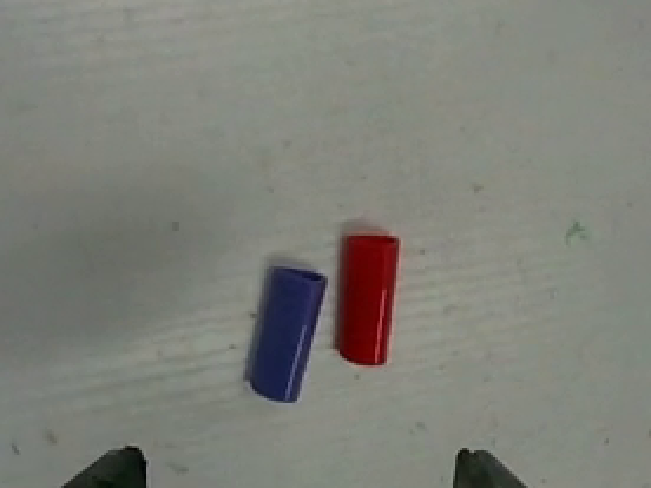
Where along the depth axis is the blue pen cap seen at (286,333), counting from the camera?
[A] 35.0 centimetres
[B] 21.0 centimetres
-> B
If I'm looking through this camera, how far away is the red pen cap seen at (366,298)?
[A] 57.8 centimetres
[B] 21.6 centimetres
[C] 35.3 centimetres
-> B
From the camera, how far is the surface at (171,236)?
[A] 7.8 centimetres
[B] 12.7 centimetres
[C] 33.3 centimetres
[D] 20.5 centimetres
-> D
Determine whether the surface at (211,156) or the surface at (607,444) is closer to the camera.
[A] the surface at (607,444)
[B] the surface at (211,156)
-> B
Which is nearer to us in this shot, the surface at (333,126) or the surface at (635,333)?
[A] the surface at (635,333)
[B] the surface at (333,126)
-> B
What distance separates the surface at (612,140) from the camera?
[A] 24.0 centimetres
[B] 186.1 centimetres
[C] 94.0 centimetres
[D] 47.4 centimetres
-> A
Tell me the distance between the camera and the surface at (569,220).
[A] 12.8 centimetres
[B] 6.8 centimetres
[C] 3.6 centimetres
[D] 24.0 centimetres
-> D
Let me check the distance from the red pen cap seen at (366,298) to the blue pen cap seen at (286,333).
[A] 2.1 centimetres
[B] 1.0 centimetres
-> A
